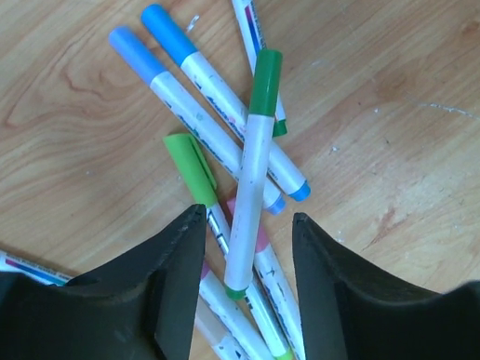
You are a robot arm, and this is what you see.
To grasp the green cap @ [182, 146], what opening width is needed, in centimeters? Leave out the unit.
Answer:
1.4
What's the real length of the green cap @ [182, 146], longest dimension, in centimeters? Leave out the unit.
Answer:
4.0
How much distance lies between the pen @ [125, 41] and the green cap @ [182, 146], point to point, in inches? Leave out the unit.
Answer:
2.3
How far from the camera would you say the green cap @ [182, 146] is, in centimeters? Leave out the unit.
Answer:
18.4
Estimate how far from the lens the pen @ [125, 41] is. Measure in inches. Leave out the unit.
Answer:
7.0
